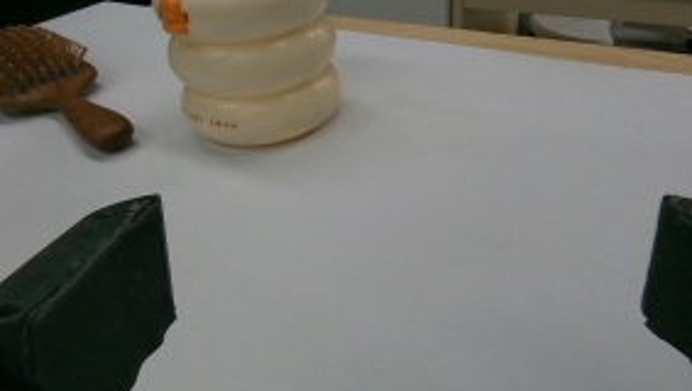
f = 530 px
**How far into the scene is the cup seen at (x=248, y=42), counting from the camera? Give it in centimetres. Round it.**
29 cm

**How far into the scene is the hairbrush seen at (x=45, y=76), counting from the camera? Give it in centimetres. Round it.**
40 cm

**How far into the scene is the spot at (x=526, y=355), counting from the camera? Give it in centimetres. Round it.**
19 cm

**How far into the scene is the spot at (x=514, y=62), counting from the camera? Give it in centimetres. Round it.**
40 cm

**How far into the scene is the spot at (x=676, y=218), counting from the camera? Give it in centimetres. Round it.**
9 cm

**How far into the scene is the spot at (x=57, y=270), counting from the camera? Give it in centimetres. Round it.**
7 cm

